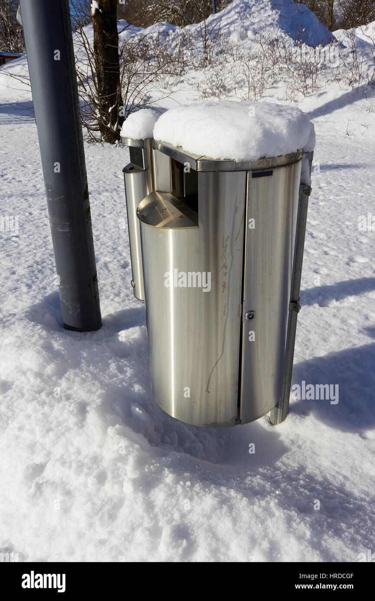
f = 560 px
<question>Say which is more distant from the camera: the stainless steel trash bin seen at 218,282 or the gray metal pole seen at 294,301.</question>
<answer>The gray metal pole.</answer>
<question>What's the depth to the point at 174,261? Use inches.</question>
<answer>59.1 inches.</answer>
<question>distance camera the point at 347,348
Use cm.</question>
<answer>236.4 centimetres.</answer>
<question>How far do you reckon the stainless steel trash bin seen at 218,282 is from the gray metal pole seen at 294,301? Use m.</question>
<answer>0.404 metres.</answer>
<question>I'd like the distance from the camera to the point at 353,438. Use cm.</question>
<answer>191.1 centimetres.</answer>
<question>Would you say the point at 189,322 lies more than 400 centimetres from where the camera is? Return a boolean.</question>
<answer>False</answer>
